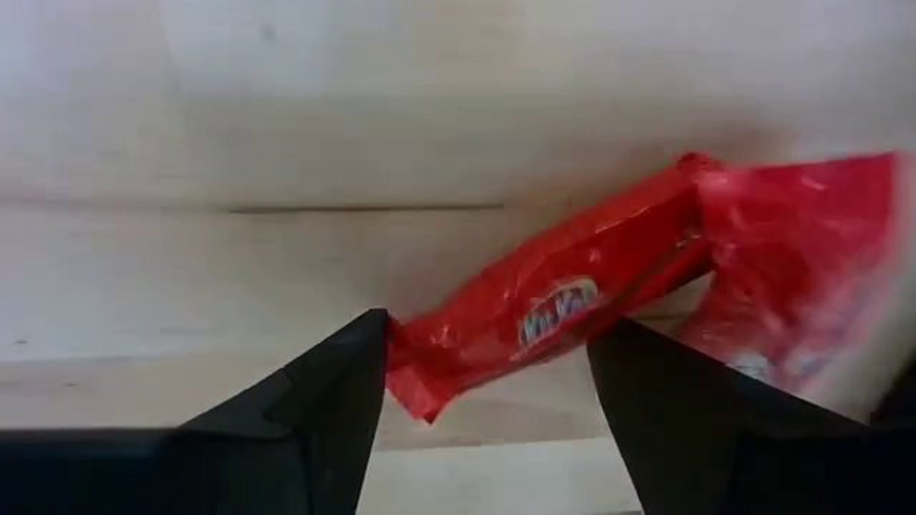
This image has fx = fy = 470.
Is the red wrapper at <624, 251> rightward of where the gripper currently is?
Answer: Yes
